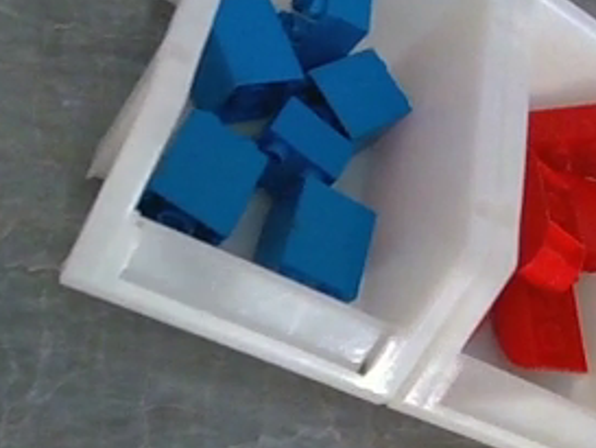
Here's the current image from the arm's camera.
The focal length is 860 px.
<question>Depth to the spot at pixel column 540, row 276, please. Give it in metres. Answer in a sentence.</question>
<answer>The spot at pixel column 540, row 276 lies at roughly 0.348 metres from the camera.</answer>
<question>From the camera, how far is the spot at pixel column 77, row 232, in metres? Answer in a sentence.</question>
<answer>The spot at pixel column 77, row 232 is at a depth of 0.300 metres.</answer>
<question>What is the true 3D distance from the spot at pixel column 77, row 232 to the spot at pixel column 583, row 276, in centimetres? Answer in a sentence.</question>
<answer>A straight line from the spot at pixel column 77, row 232 to the spot at pixel column 583, row 276 would be 24.1 centimetres long.</answer>
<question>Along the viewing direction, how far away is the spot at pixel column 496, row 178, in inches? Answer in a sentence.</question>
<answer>The z-distance from the camera to the spot at pixel column 496, row 178 is 11.7 inches.</answer>
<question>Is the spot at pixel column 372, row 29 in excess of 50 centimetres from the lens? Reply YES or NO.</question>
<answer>NO</answer>
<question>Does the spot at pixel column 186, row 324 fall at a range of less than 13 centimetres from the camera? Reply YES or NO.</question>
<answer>NO</answer>
